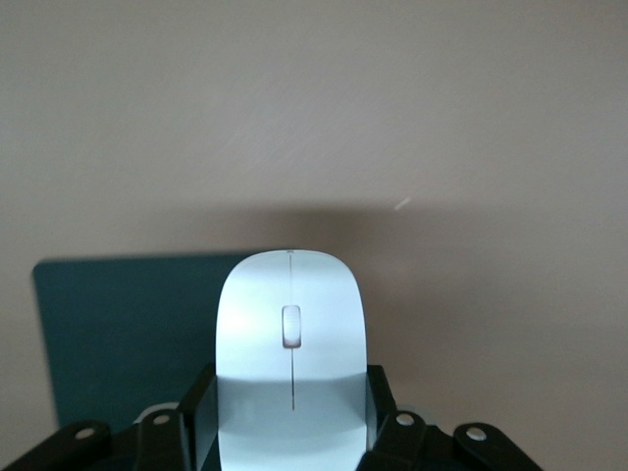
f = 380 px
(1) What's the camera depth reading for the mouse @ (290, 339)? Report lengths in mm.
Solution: Somewhere near 138 mm.
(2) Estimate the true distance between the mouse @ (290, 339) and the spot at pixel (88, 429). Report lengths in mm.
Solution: Just about 66 mm.
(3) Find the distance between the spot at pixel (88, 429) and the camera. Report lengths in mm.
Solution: It's roughly 107 mm from the lens.
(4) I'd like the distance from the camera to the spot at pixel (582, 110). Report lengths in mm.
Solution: Somewhere near 216 mm.
